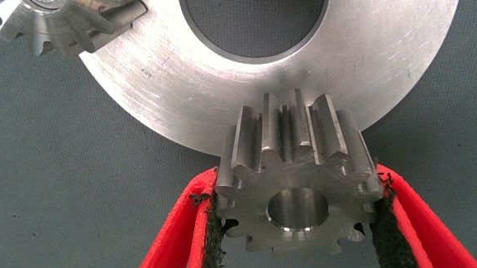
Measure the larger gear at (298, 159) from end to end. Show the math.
Real size ≈ 4.4 cm
Endpoints: (296, 90), (301, 251)
Apparent size = √((301 − 296)² + (251 − 90)²) = 161 px
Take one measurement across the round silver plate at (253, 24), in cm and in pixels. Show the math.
Real size ≈ 10.9 cm
Endpoints: (134, 24), (450, 24)
Apparent size = 450 − 134 = 316 px
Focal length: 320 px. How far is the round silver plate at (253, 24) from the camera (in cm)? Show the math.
Distance from the camera = focal length × real size ÷ apparent size = 320 × 10.9 ÷ 316 = 11.0 cm
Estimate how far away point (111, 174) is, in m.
0.149
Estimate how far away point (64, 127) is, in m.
0.138
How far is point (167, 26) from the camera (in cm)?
11.1
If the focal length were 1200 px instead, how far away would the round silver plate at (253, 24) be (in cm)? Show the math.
Distance from the camera = focal length × real size ÷ apparent size = 1200 × 10.9 ÷ 316 = 41.4 cm
